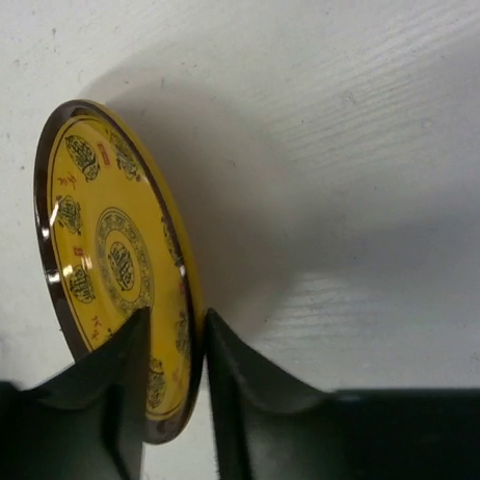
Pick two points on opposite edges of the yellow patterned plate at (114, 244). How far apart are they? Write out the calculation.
True span ≈ 14.7 cm
Edge pixels: (75, 101), (165, 440)
Span in the image = √((165 − 75)² + (440 − 101)²) = 351 px
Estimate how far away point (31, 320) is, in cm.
28.3
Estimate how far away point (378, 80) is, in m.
0.127
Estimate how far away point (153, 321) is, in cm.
18.2
